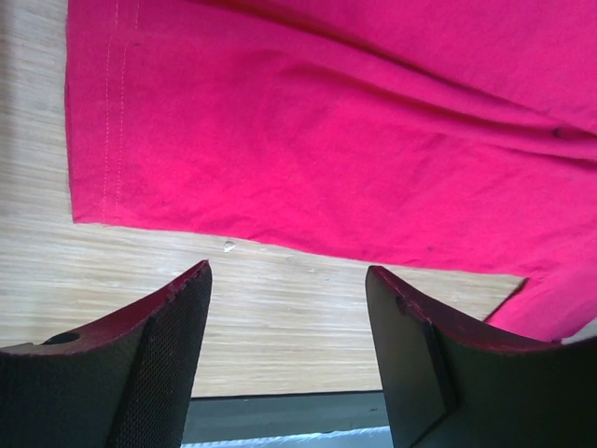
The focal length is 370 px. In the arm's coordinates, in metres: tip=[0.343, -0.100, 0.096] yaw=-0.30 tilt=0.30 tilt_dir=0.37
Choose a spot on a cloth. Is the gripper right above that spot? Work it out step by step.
Cloth: pixel (417, 134)
Going straight down, the gripper lands at: (258, 167)
Offset right in the picture ≈ 0.096 m
Offset up in the picture ≈ 0.013 m
Picture right, in the arm's axes = (cos(yaw), sin(yaw)) = (cos(-0.30), sin(-0.30)) = (0.955, -0.296)
Picture up, in the arm's axes = (-sin(yaw), cos(yaw)) = (0.296, 0.955)
Move = offset right × picture right + offset up × picture up = 0.096 × (0.955, -0.296) + 0.013 × (0.296, 0.955) = (0.096, -0.016) m
Goal = tip + move = (0.343, -0.100) + (0.096, -0.016) = (0.439, -0.116) m
Distance to move = √(0.096² + (-0.016)²) = 0.097 m
Lined up (within 0.02 m)? 0.097 ≥ 0.02, so no
